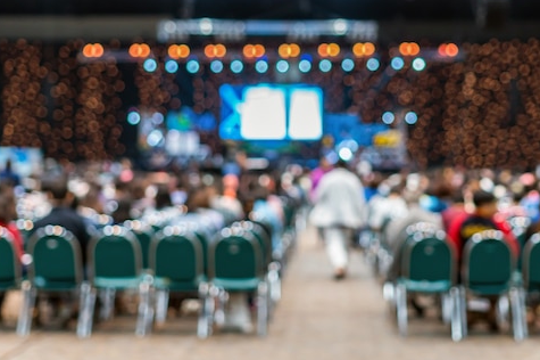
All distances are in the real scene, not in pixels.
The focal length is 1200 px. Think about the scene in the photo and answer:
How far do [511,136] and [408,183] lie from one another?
14713 mm

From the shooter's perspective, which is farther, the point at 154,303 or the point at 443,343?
the point at 154,303

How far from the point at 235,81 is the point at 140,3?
17.3 feet

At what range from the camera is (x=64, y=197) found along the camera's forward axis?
32.0 ft

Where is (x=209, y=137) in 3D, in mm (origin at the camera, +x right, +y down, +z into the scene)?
(-1577, -1116, 31397)

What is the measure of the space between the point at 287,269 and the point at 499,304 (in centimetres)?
507

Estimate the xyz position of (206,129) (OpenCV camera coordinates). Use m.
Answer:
(-1.67, -1.33, 31.44)

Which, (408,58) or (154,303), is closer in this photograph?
(154,303)

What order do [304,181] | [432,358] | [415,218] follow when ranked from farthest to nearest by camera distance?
[304,181] > [415,218] > [432,358]

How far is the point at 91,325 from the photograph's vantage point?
31.2ft

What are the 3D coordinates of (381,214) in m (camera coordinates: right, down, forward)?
(1.34, 0.42, 14.41)

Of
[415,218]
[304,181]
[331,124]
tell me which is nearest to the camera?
[415,218]

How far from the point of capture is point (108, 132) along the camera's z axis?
110 ft

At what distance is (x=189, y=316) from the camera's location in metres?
10.5

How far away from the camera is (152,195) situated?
14.8 metres

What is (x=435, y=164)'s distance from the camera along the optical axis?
107ft

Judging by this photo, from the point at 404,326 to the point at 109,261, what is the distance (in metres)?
2.33

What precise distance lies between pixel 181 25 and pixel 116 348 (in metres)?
22.3

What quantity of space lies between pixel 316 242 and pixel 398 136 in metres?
11.1

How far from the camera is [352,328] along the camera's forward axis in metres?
9.78

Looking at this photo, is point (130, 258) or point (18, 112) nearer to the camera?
point (130, 258)

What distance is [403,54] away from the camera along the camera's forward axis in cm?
3070

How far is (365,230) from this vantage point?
1774 cm
